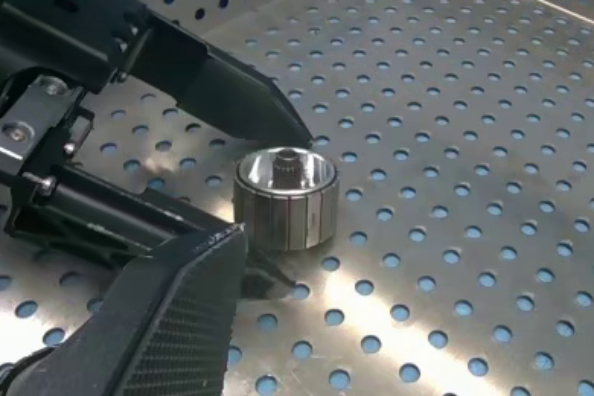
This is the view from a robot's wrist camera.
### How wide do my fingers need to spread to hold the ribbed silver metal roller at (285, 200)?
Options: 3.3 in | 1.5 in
1.5 in

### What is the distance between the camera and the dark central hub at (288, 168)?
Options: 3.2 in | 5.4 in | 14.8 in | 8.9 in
8.9 in

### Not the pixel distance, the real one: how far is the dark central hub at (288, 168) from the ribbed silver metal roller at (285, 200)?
0.6 in.

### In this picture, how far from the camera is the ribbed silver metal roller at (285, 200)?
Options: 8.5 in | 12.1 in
8.5 in

